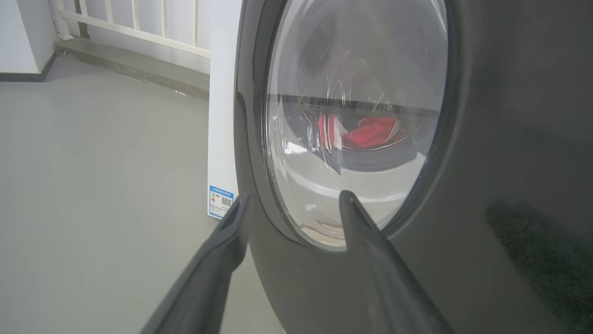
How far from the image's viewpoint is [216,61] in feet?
1.306

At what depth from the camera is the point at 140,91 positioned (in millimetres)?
969

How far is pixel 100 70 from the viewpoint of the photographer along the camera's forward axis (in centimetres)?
99.5

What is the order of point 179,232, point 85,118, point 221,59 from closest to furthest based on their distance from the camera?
point 221,59
point 179,232
point 85,118

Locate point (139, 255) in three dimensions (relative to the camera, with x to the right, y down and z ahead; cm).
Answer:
(-36.5, 20.6, 52.5)

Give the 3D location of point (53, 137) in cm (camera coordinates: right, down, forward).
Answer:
(-78.0, -9.3, 68.9)

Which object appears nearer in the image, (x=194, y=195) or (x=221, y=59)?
(x=221, y=59)

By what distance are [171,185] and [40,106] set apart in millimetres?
600

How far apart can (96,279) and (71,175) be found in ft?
1.144

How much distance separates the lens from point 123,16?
904 mm

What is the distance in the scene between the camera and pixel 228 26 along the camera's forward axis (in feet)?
1.182

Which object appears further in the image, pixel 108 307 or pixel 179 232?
pixel 179 232

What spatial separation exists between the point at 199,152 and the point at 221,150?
1.187 ft

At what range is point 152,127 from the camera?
2.775 feet

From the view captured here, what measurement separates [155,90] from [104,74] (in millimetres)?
243

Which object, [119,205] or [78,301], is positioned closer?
[78,301]

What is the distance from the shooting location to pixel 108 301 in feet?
1.427

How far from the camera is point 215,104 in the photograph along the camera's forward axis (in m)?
0.446

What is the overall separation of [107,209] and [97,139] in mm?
305

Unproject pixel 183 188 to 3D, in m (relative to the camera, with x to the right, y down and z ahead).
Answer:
(-0.352, 0.068, 0.710)

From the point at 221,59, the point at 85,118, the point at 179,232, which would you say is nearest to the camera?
the point at 221,59

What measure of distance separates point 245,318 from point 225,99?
1.464 ft

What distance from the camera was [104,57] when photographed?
3.165 feet
